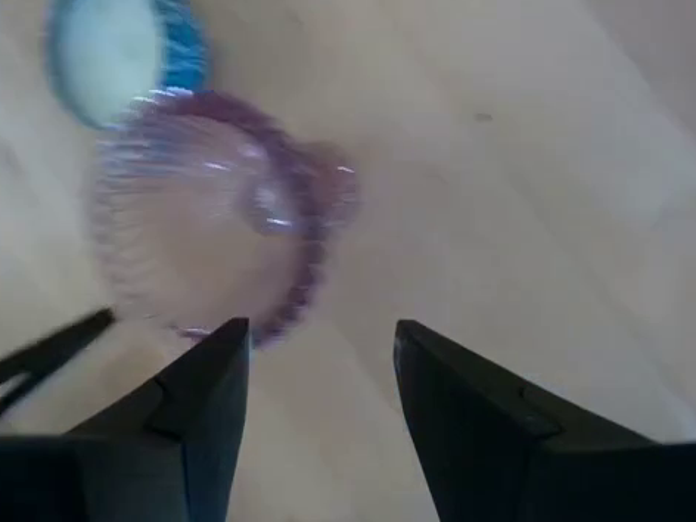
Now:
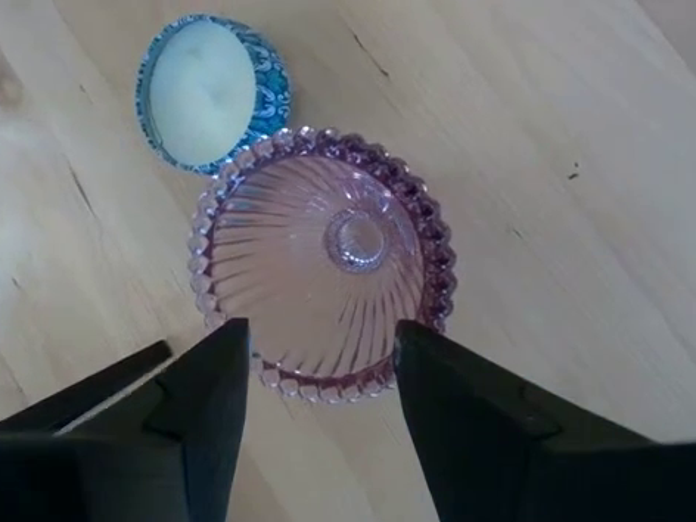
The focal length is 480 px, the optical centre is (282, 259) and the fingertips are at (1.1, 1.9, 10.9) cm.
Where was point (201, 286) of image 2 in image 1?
[105, 254]
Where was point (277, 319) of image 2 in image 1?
[196, 283]
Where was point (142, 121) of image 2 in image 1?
[55, 83]
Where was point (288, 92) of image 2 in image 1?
[203, 45]
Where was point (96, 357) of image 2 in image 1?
[46, 327]
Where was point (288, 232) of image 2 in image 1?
[189, 196]
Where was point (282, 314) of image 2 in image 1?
[200, 278]
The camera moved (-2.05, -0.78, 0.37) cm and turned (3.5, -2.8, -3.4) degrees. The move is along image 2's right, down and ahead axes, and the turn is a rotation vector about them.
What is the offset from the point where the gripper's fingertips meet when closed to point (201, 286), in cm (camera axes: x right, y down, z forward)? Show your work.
In image 1: (105, 254)
Lens distortion: small
Without the rotation = (105, 254) rotated by (-3.5, 2.8, 3.4) degrees = (131, 274)
Parallax in x = 131 - 201 = -70 px
Pixels from centre = 131 - 282 = -151 px
Depth = (focal length * move right - pixels from centre * move ahead) / parallax = (480 * (-2.05) - (-151) * 0.37) / (-70) = (-984 - (-55.87)) / (-70) = -928.13 / (-70) = 13.3 cm
Right of the camera = (x - centre x) * depth / focal length = (201 - 282) * 13.3 / 480 = -2.2 cm
Down from the camera = (y - centre y) * depth / focal length = (286 - 259) * 13.3 / 480 = 0.7 cm
From the fingertips = (right, down, depth) - fingertips = (-2.2, 0.7, 13.3) - (1.1, 1.9, 10.9) = (-3.3, -1.2, 2.4) cm
If I closed now, would that point be between the fingertips? no
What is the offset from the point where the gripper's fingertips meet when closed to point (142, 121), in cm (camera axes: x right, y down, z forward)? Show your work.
In image 1: (55, 83)
Lens distortion: small
Without the rotation = (55, 83) rotated by (-3.5, 2.8, 3.4) degrees = (97, 107)
Parallax in x = 97 - 142 = -45 px
Pixels from centre = 97 - 282 = -185 px
Depth = (focal length * move right - pixels from centre * move ahead) / parallax = (480 * (-2.05) - (-185) * 0.37) / (-45) = (-984 - (-68.45)) / (-45) = -915.55 / (-45) = 20.3 cm
Right of the camera = (x - centre x) * depth / focal length = (142 - 282) * 20.3 / 480 = -5.9 cm
Down from the camera = (y - centre y) * depth / focal length = (121 - 259) * 20.3 / 480 = -5.8 cm
From the fingertips = (right, down, depth) - fingertips = (-5.9, -5.8, 20.3) - (1.1, 1.9, 10.9) = (-7.0, -7.7, 9.4) cm
If I closed now, would that point be between the fingertips? no
